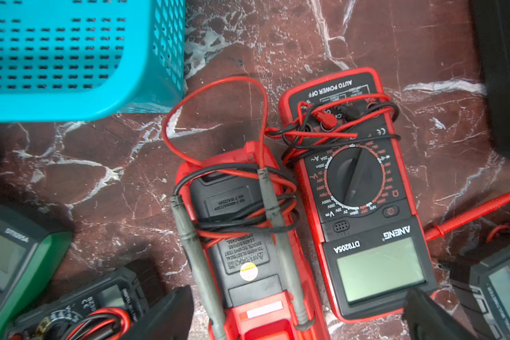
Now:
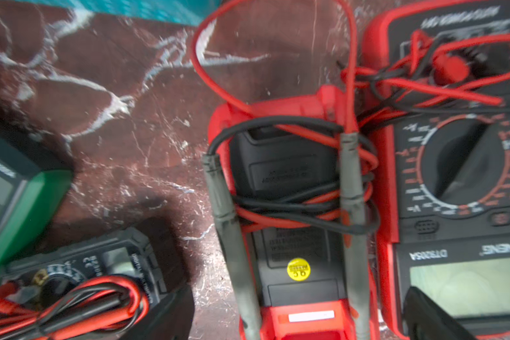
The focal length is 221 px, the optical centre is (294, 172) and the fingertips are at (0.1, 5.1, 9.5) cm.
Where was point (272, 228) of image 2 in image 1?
[224, 242]
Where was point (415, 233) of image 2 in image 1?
[335, 232]
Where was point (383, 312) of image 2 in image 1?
[330, 303]
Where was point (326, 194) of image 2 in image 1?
[257, 210]
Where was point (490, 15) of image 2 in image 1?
[348, 85]
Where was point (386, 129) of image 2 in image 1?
[300, 162]
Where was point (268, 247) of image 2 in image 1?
[224, 258]
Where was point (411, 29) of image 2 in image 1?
[299, 100]
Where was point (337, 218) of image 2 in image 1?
[267, 225]
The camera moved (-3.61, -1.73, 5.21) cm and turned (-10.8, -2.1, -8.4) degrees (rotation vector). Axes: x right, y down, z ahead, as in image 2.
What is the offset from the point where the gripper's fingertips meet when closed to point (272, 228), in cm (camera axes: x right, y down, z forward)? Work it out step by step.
In image 1: (224, 242)
Lens distortion: small
Without the rotation = (224, 242) rotated by (10.8, 2.1, 8.4) degrees = (229, 188)
Disparity in x = 229 − 272 = -43 px
Pixels from centre = 229 − 294 = -65 px
Depth = (focal length × move right − pixels from centre × move ahead) ÷ disparity = (221 × (-3.61) − (-65) × 5.21) ÷ (-43) = (-797.81 − (-338.65)) ÷ (-43) = -459.16 ÷ (-43) = 10.7 cm
Right of the camera ≈ -1.1 cm
Down from the camera ≈ 2.5 cm
Offset = (right, down, depth) − fingertips = (-1.1, 2.5, 10.7) − (0.1, 5.1, 9.5) = (-1.2, -2.6, 1.2) cm
Is that point where the fingertips would close? no
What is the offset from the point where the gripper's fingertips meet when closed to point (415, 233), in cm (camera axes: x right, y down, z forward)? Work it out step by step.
In image 1: (335, 232)
Lens distortion: small
Without the rotation = (335, 232) rotated by (10.8, 2.1, 8.4) degrees = (336, 195)
Disparity in x = 336 − 415 = -79 px
Pixels from centre = 336 − 294 = 42 px
Depth = (focal length × move right − pixels from centre × move ahead) ÷ disparity = (221 × (-3.61) − 42 × 5.21) ÷ (-79) = (-797.81 − 218.82) ÷ (-79) = -1016.63 ÷ (-79) = 12.9 cm
Right of the camera ≈ 7.1 cm
Down from the camera ≈ 3.4 cm
Offset = (right, down, depth) − fingertips = (7.1, 3.4, 12.9) − (0.1, 5.1, 9.5) = (7.0, -1.7, 3.4) cm
Is that point where the fingertips would close? no
